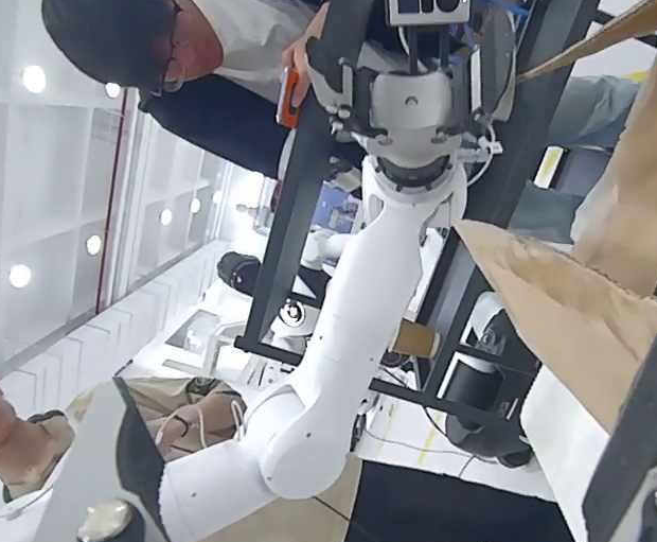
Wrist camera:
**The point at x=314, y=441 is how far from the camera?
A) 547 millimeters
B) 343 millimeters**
A

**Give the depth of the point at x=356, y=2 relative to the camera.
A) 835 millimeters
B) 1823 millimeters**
A

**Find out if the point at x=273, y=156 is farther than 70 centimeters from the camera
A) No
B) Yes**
B

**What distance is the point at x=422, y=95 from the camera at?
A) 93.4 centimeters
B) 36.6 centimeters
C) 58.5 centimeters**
B

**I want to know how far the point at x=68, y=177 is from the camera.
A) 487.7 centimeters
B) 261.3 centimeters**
A

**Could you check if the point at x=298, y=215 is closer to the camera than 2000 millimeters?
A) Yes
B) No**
A

